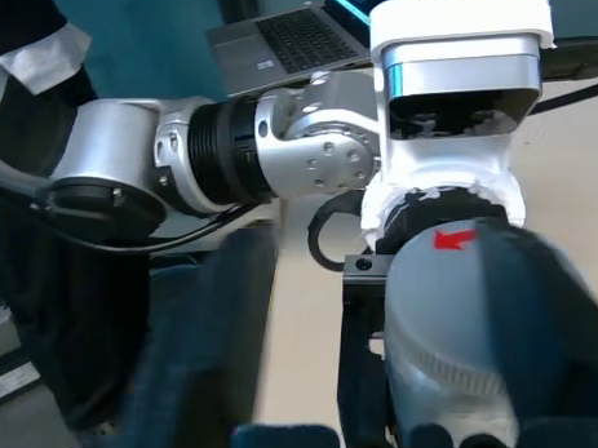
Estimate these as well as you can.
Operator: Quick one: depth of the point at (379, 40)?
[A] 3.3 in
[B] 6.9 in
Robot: B
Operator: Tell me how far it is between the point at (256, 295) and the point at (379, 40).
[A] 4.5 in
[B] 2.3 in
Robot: A
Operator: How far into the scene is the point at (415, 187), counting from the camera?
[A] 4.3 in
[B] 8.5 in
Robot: B
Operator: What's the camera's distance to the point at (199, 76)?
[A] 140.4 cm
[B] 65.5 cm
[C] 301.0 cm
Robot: A
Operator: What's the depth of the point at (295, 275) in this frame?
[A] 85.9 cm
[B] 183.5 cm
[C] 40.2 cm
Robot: C
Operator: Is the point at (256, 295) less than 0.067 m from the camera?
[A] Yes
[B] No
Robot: B
